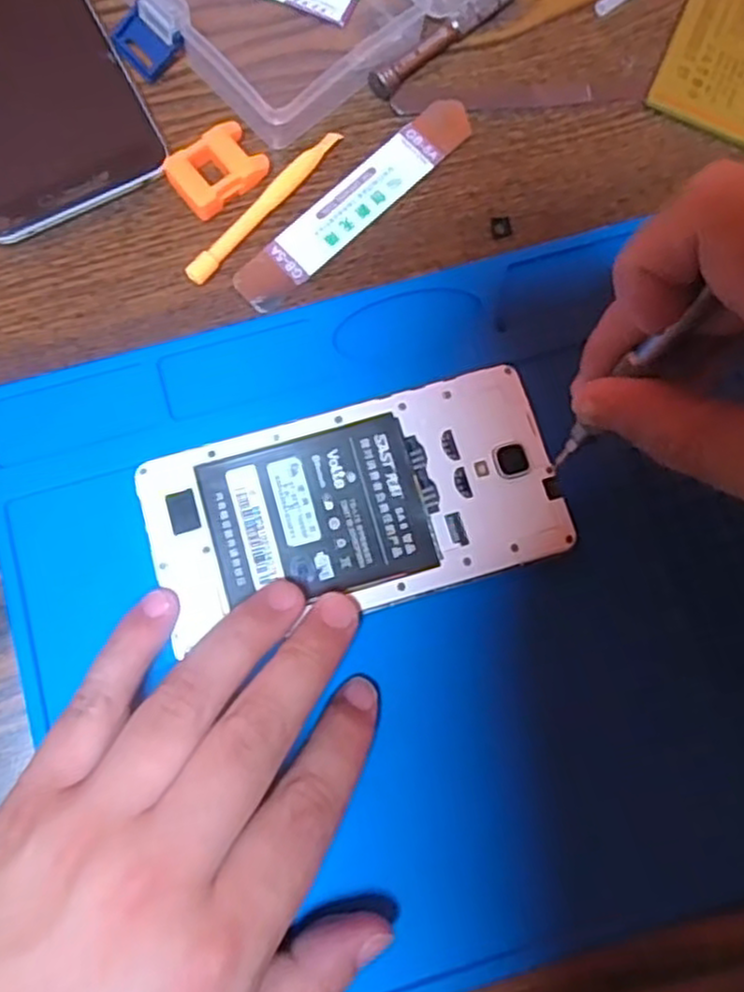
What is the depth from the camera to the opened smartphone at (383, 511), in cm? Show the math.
Edge pixels: (152, 564), (549, 457)
Actual size across the view ≈ 14.2 cm
Size in the image = √((549 − 152)² + (564 − 457)²) = 411 px
Focal length ≈ 740 px
Distance from the camera = focal length × actual size / size in the image = 740 × 14.2 / 411 = 25.6 cm
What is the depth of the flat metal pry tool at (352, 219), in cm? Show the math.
Edge pixels: (246, 300), (463, 106)
Actual size across the view ≈ 11.4 cm
Size in the image = √((463 − 246)² + (300 − 106)²) = 291 px
Distance from the camera = focal length × actual size / size in the image = 740 × 11.4 / 291 = 29.0 cm
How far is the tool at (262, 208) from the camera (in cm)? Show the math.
Edge pixels: (190, 281), (338, 133)
Actual size across the view ≈ 8.1 cm
Size in the image = √((338 − 190)² + (281 − 133)²) = 209 px
Distance from the camera = focal length × actual size / size in the image = 740 × 8.1 / 209 = 28.7 cm
